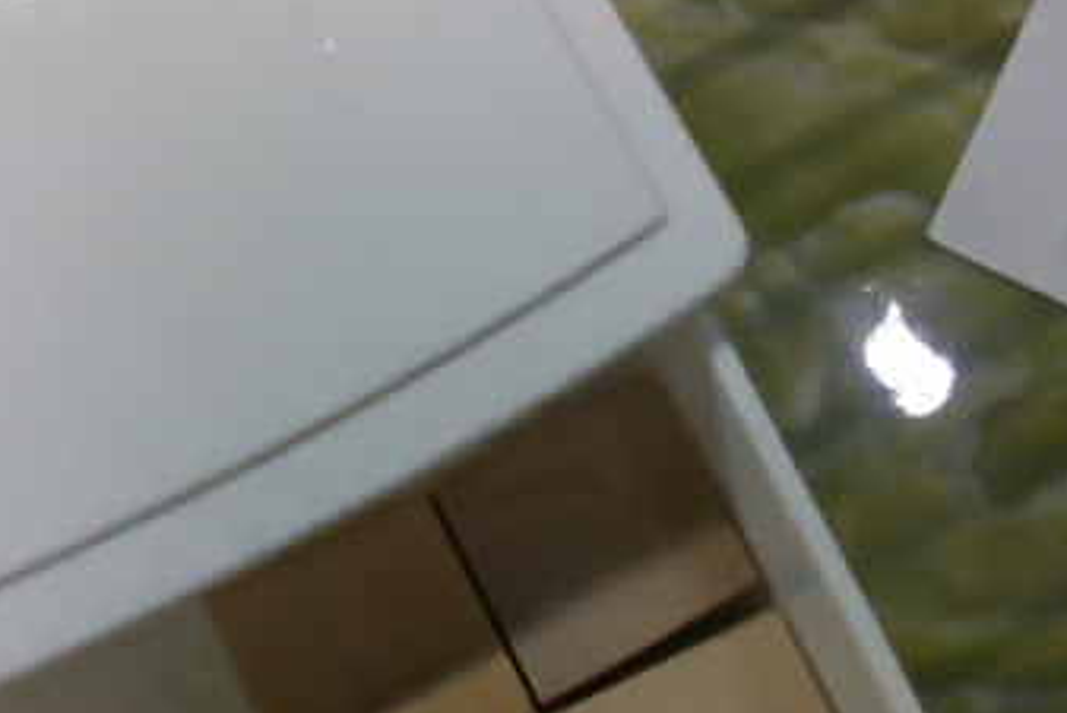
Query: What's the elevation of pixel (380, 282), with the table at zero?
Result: 189 mm
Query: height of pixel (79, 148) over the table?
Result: 188 mm
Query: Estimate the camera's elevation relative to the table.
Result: 425 mm
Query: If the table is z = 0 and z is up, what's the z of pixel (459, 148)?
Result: 189 mm
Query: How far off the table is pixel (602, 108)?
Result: 189 mm
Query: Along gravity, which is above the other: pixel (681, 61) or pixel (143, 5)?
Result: pixel (143, 5)
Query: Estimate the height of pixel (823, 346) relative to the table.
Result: 0 mm
